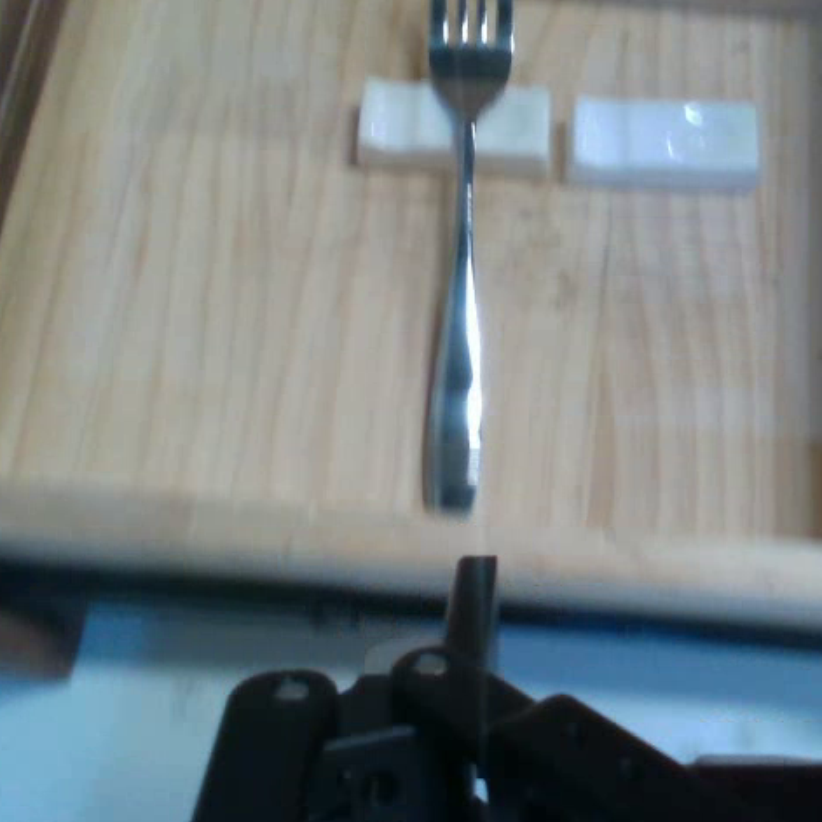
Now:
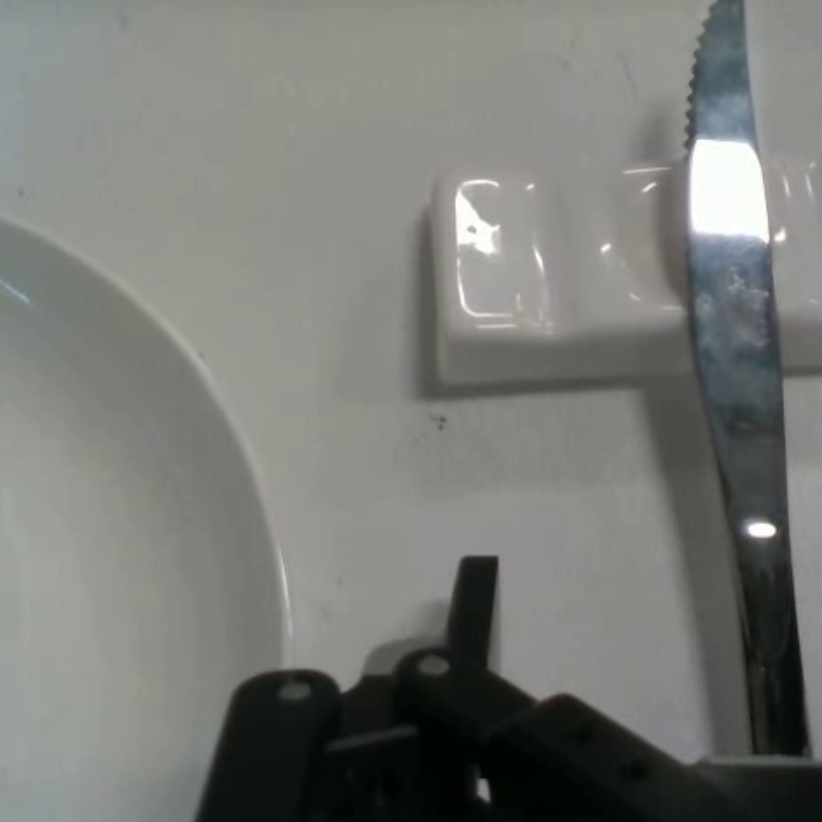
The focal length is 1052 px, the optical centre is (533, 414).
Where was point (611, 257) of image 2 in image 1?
out of view
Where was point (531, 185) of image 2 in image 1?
out of view
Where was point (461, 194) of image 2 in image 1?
out of view
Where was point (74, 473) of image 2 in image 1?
out of view
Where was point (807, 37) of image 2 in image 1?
out of view
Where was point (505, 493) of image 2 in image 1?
out of view
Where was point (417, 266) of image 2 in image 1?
out of view
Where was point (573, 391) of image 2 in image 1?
out of view
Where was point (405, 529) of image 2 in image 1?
out of view
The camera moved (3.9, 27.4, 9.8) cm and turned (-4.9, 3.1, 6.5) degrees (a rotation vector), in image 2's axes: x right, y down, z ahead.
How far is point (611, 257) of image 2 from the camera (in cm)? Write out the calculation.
Same point in image 1: out of view, so can't triangulate
Depth by eye ≈ 20.7 cm
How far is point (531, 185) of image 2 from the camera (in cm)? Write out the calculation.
Same point in image 1: out of view, so can't triangulate
Depth by eye ≈ 21.3 cm
